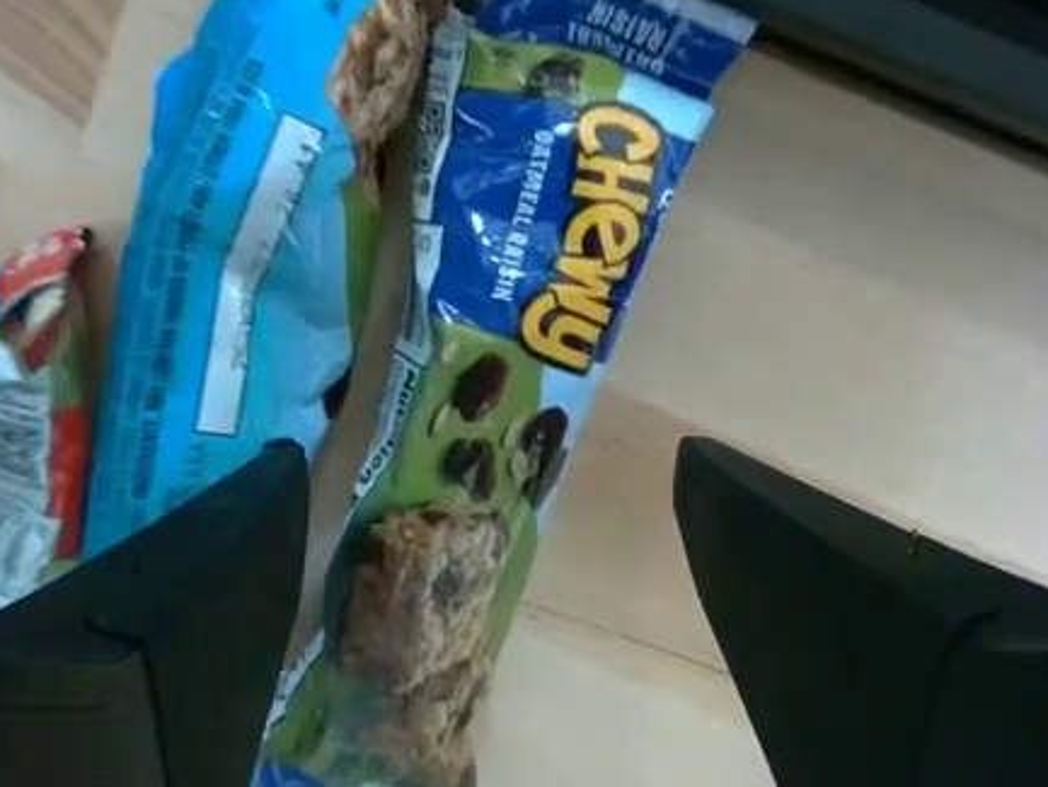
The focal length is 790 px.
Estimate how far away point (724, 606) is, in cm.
9.4
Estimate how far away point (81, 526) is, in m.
0.112
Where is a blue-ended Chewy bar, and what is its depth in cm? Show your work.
Position in the image: (250, 255)
Edges: (141, 193), (368, 261)
Size in pixels = sqrt((368 - 141)^2 + (261 - 193)^2) = 237 px
True size ≈ 3.0 cm
Distance from the camera = focal length * true size / size in pixels = 790 * 3.0 / 237 = 10.0 cm
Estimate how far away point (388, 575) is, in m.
0.104
